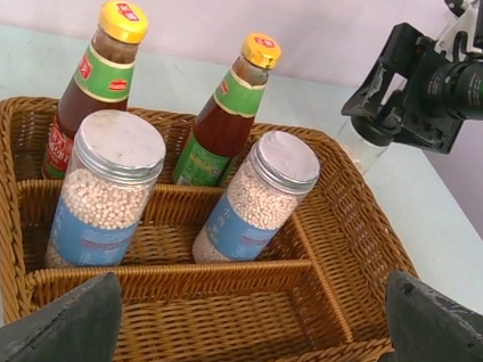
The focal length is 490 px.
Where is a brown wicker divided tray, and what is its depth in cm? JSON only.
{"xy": [243, 329], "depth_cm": 45.6}
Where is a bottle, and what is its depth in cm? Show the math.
Location: (99, 87)
Edge pixels: (70, 82), (127, 108)
Size in the image = √((127 − 70)² + (108 − 82)²) = 63 px
Real size ≈ 4.5 cm
Depth = focal length × real size ÷ size in the image = 490 × 4.5 ÷ 63 = 35.0 cm
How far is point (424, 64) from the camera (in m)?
0.520
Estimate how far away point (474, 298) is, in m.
0.660
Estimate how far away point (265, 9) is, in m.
0.690
